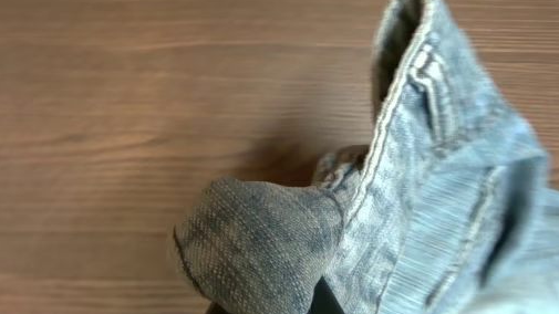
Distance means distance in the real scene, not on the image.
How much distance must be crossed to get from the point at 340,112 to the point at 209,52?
0.129 m

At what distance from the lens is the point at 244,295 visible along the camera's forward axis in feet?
0.237

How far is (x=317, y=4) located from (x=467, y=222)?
0.242 meters

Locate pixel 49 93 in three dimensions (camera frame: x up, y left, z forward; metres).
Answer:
(0.056, 0.202, 0.315)

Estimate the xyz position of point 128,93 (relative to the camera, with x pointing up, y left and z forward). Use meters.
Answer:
(0.056, 0.133, 0.318)

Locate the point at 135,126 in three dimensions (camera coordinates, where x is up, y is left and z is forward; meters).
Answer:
(0.027, 0.126, 0.316)

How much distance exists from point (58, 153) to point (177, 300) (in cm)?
16.3

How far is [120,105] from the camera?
31.7 centimetres

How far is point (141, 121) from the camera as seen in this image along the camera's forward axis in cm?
31.6

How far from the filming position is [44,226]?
30.5 cm

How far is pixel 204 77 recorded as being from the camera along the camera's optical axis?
1.058 feet

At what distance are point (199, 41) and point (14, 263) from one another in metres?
0.247

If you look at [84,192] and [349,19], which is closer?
[84,192]

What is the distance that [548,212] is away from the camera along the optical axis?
318 mm

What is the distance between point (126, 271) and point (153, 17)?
225 mm

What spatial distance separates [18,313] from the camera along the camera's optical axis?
298 mm

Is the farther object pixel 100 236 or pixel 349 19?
pixel 349 19

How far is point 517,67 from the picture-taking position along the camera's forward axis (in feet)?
1.101

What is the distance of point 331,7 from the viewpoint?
333 millimetres

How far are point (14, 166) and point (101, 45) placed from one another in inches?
5.04
